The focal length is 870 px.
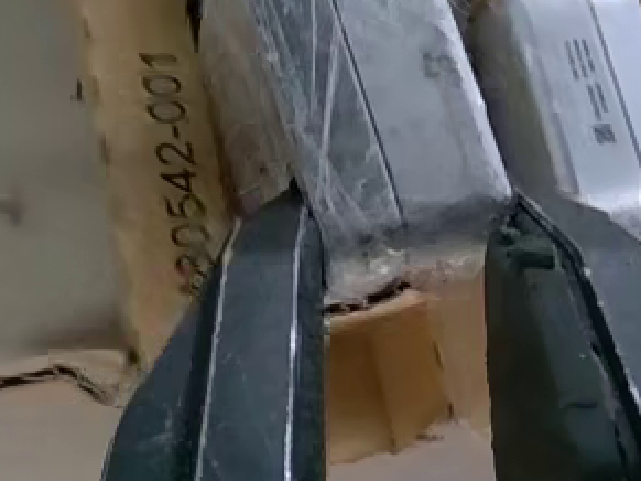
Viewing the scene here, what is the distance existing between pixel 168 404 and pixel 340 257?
0.104 feet

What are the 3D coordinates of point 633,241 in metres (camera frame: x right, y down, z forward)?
(0.029, 0.000, 0.080)

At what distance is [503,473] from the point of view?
8.6 centimetres

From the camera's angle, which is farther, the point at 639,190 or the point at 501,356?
the point at 639,190

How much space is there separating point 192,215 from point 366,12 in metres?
0.041

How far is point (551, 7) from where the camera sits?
133 millimetres

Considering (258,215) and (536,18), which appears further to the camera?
(536,18)

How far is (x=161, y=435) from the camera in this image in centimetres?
6.3

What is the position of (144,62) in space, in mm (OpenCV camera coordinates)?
(-26, -27, 129)

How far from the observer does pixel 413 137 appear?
0.095 meters

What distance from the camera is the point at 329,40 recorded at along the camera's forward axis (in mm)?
96

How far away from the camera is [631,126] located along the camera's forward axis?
0.129 metres

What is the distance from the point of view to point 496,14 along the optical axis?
13.4 centimetres

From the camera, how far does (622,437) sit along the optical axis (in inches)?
2.44

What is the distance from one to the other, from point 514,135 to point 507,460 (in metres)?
0.061

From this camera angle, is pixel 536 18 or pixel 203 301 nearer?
pixel 203 301

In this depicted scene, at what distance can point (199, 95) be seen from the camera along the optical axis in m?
0.129

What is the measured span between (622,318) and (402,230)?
0.095ft

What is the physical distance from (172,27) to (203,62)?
0.040 feet

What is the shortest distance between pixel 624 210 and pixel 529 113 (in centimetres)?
2.0

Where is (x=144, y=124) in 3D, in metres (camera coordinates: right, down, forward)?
(-0.026, -0.017, 0.126)
